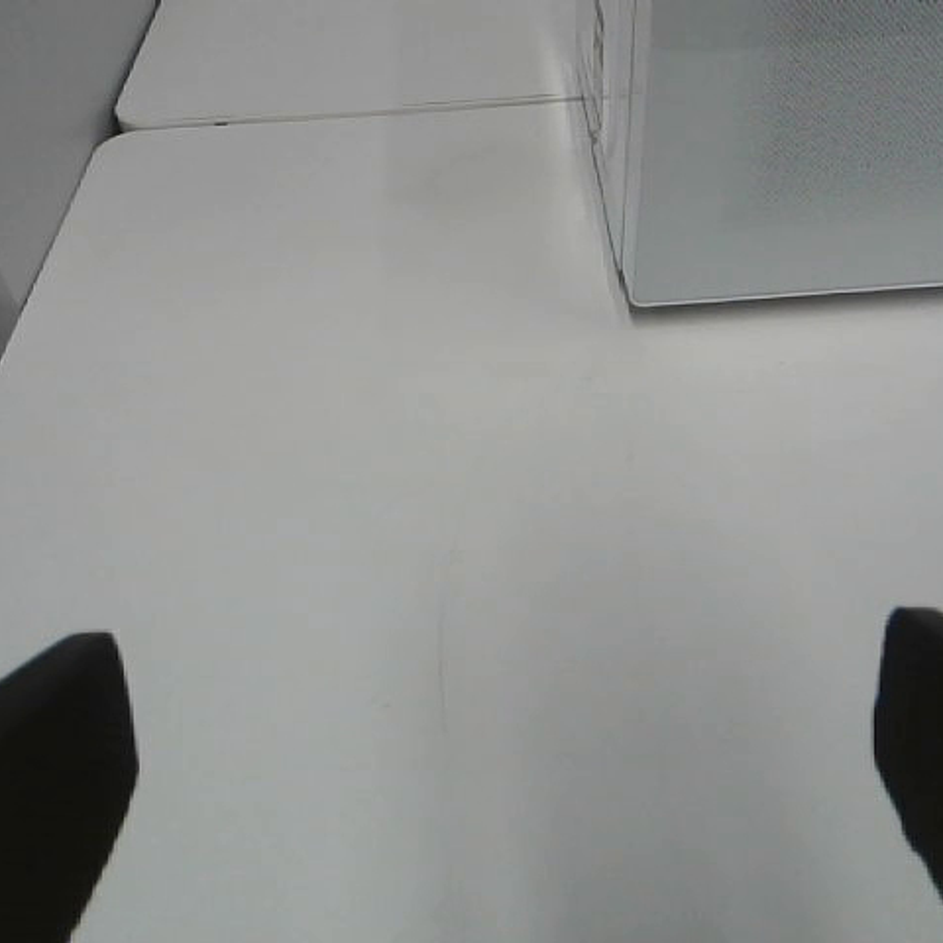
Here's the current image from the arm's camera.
L/R offset to the microwave near x=792, y=146 (cm; count right as positive) = 14
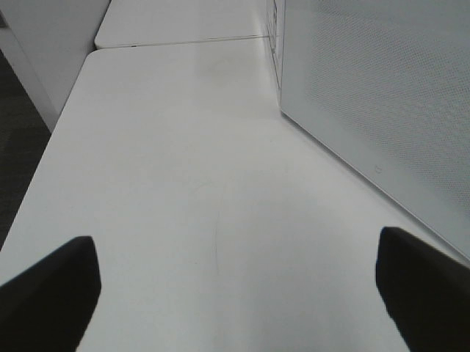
L/R offset to the microwave near x=372, y=73 (cm; positive means right) = 14
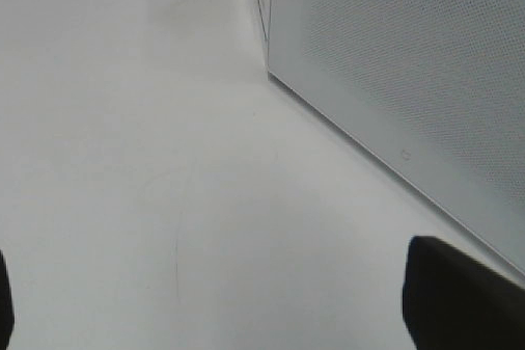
L/R offset to the microwave near x=397, y=18 (cm; use signs: + is right) = 14
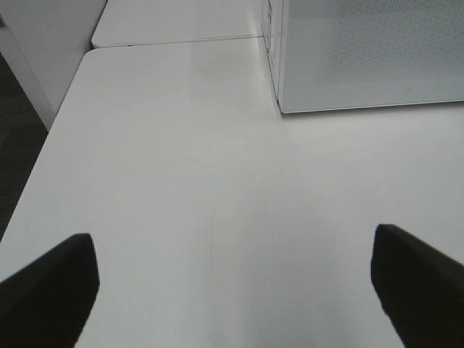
L/R offset to the microwave near x=341, y=54 (cm; positive means right) = 14
